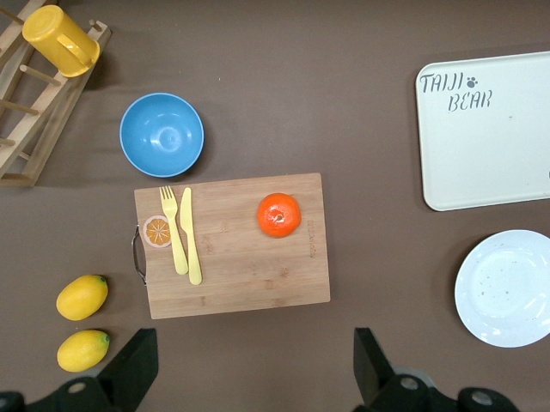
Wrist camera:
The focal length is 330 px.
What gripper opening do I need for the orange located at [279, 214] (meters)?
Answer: About 0.07 meters across.
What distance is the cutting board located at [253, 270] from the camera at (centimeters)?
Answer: That's 60 centimeters.
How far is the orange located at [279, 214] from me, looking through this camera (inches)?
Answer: I'd estimate 21 inches.
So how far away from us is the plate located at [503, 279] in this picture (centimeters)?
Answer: Close to 63 centimeters.
